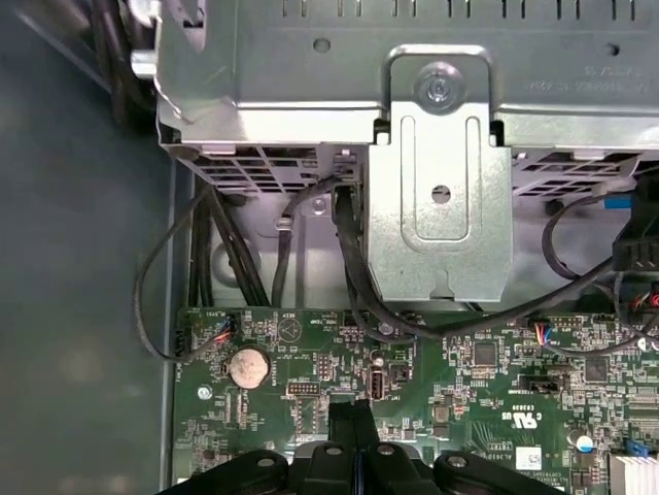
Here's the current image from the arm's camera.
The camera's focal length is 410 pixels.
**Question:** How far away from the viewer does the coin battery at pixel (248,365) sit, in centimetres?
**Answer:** About 20.8 centimetres

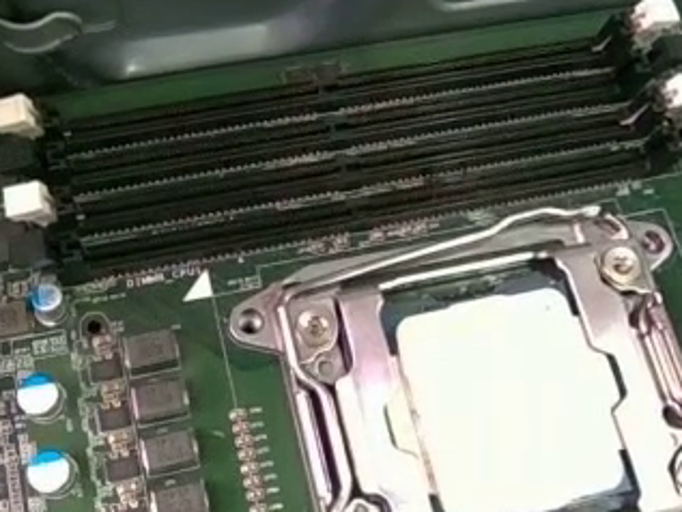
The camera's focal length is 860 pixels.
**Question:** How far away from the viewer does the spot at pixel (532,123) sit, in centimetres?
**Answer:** About 20.6 centimetres

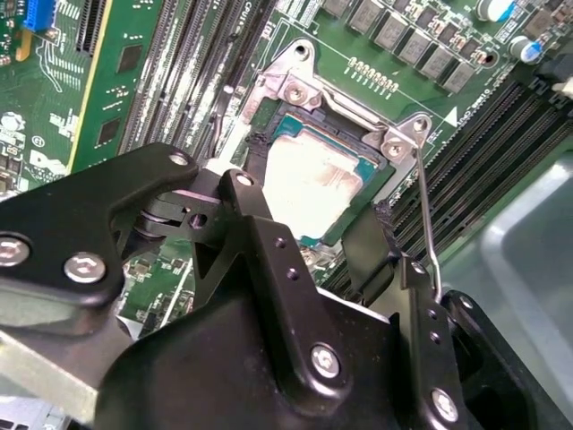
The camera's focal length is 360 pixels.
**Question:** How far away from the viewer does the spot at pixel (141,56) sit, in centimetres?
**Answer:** About 12.4 centimetres

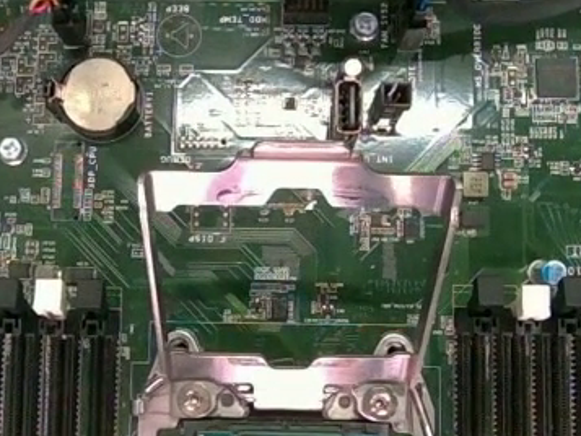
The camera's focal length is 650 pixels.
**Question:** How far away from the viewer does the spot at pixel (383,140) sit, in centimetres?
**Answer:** About 17.7 centimetres

